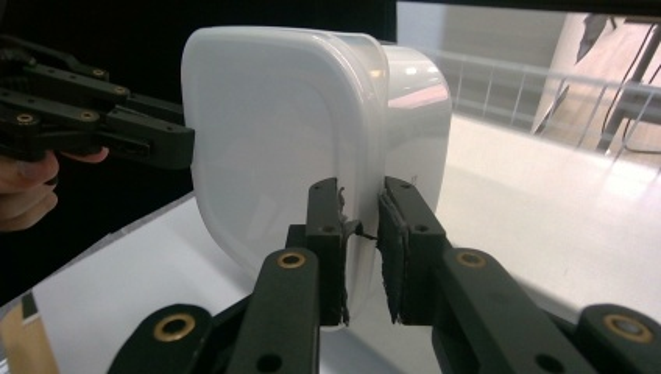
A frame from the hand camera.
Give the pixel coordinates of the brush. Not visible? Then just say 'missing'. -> missing
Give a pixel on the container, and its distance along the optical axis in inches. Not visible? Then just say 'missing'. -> (267,131), 6.1 inches
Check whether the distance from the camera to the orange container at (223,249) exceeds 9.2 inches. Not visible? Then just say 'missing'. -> missing
